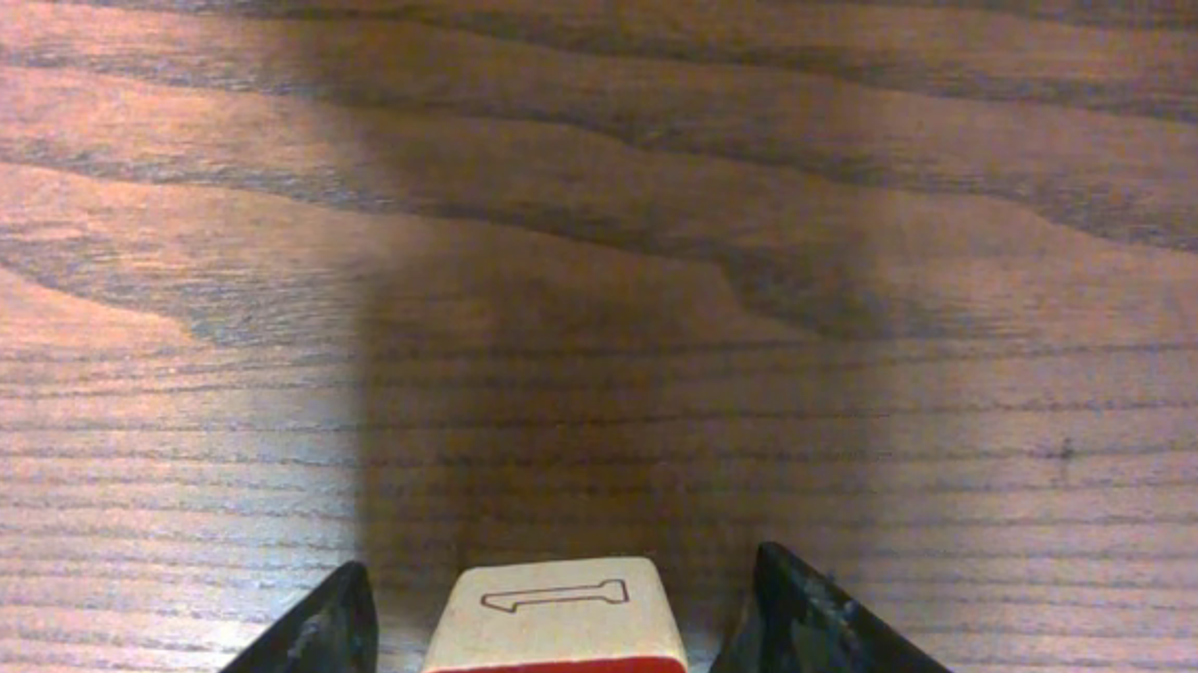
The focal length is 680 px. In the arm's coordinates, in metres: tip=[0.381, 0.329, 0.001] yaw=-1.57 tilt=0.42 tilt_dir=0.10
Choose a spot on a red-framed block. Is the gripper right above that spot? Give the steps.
Red-framed block: at (555, 638)
Spot straight below the gripper: (546, 620)
Gap right in the image ≈ 0.002 m
Gap up in the image ≈ 0.005 m, after correcting for the viewing angle (in raw pixels, the point is below the landing spot)
Image right, in the arm's axes = (cos(yaw), sin(yaw)) = (cos(-1.57), sin(-1.57)) = (0.001, -1.000)
Image up, in the arm's axes = (-sin(yaw), cos(yaw)) = (1.000, 0.001)
Move = gap right * image right + gap up * image up = 0.002 * (0.001, -1.000) + 0.005 * (1.000, 0.001) = (0.005, -0.002) m
Target = tip + move = (0.381, 0.329) + (0.005, -0.002) = (0.386, 0.327) m
Length of the move = sqrt(0.005^2 + (-0.002)^2) = 0.005 m
Lined up (within 0.02 m)? 0.005 < 0.02, so yes
